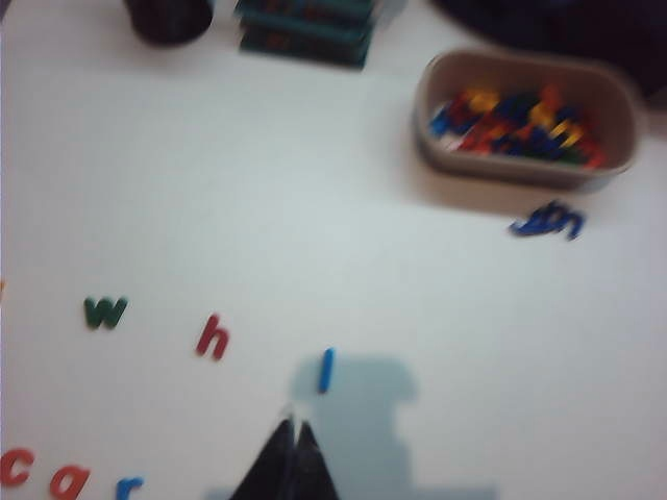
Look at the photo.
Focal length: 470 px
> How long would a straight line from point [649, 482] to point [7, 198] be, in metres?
0.567 metres
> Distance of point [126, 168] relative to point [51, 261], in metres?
0.103 metres
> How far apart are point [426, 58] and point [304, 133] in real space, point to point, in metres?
0.153 metres
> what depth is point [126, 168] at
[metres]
0.434 metres
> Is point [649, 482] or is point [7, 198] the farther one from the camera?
point [7, 198]
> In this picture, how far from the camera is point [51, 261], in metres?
0.399 metres
